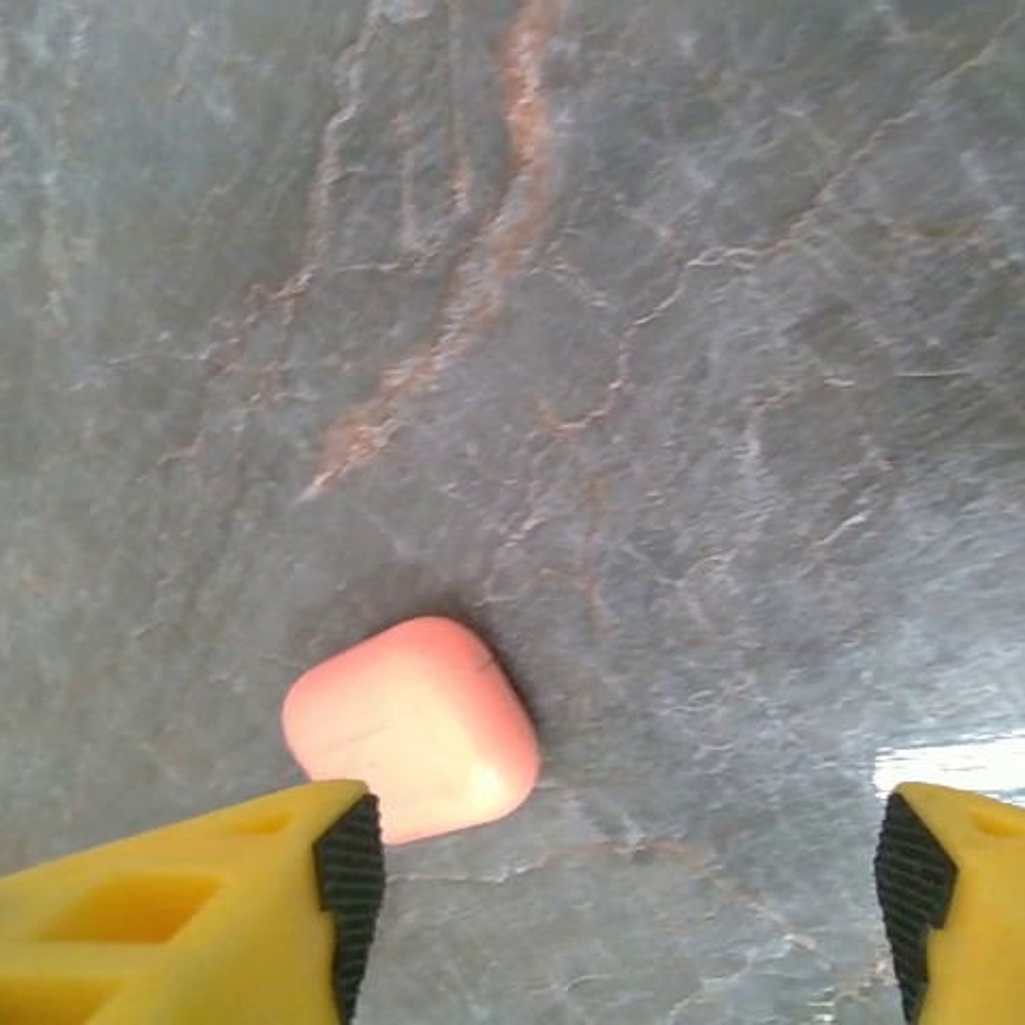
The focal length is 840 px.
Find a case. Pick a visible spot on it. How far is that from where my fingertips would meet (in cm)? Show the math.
Where the fingertips would meet: pixel (631, 819), depth ≈ 9.3 cm
Case: pixel (411, 727), depth ≈ 16.5 cm
Forward = object depth − fingertip depth = 16.5 − 9.3 = 7.2 cm
Right of the fingertips ≈ -4.3 cm
Down from the fingertips ≈ 0.9 cm
Distance = √(forward² + right² + down²) = √(7.2² + (-4.3)² + 0.9²) = 8.4 cm
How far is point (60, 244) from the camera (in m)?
0.192
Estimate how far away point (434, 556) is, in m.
0.173
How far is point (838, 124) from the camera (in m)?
0.111
